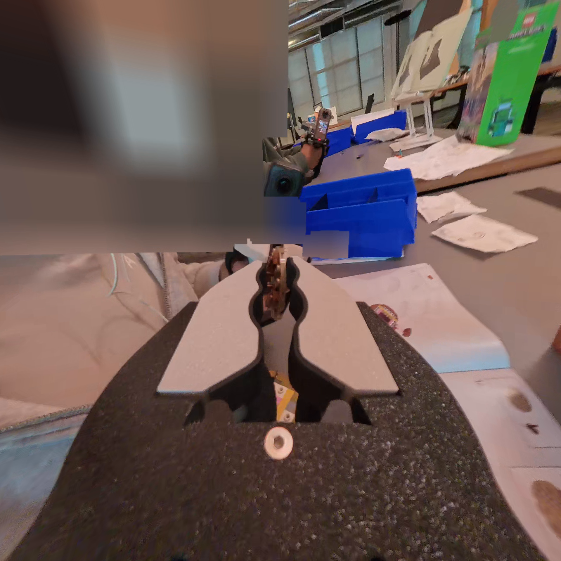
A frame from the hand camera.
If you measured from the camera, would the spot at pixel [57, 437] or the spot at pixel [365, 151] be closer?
spot at pixel [57, 437]
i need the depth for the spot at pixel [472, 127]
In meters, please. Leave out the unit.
0.685
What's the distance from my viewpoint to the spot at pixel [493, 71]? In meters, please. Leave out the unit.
0.573
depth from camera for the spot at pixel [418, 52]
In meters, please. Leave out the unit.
0.870
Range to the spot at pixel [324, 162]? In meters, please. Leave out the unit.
1.230
